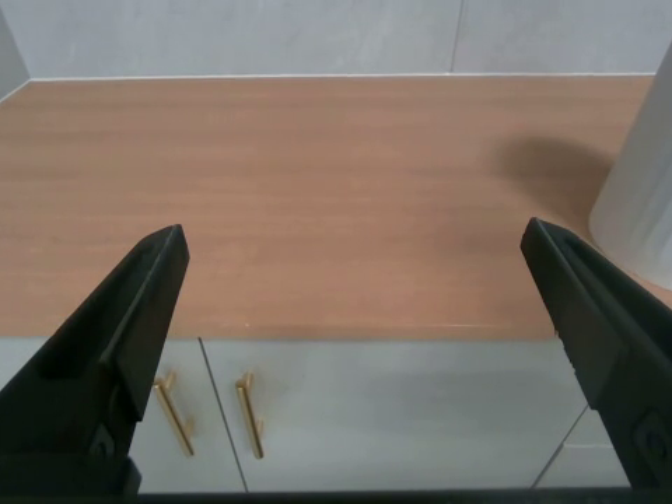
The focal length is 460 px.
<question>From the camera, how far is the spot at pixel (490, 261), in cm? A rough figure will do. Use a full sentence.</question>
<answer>Looking through the camera, the spot at pixel (490, 261) is about 45 centimetres away.</answer>
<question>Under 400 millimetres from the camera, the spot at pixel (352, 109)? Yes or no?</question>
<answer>No.</answer>
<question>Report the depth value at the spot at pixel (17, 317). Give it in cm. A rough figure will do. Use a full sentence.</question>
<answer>From the viewpoint of this photo, the spot at pixel (17, 317) is 38 centimetres away.</answer>
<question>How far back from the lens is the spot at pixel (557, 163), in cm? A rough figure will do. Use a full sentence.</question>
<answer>Along the camera's viewing axis, the spot at pixel (557, 163) is 61 centimetres out.</answer>
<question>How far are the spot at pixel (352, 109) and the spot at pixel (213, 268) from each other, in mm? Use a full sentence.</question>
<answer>In the real scene, the spot at pixel (352, 109) and the spot at pixel (213, 268) are separated by 414 millimetres, point to point.</answer>
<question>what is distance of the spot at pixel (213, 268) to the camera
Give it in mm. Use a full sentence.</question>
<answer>The spot at pixel (213, 268) has a depth from the camera of 433 millimetres.</answer>
